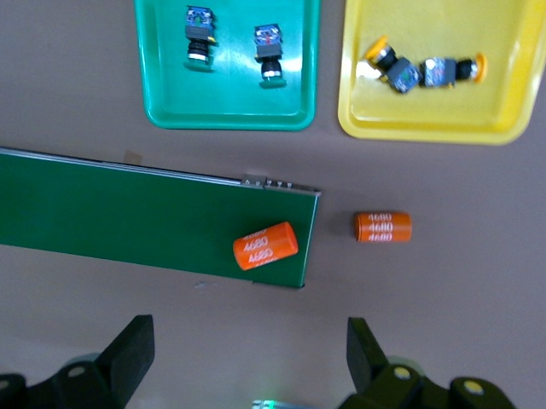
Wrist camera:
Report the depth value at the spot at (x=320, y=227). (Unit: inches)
21.8
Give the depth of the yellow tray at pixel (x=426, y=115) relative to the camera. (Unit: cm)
48.7
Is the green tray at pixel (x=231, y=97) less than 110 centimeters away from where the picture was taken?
yes
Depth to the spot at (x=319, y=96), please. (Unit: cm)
48.9
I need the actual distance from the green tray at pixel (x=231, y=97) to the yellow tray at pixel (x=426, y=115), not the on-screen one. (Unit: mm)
293
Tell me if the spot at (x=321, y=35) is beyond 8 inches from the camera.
yes
